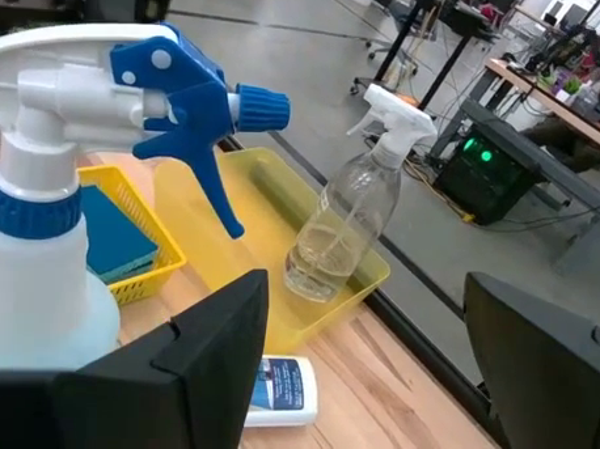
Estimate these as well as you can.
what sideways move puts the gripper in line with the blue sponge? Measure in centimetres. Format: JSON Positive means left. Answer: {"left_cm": 20.0}
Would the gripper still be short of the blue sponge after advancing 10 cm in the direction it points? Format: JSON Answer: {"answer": true}
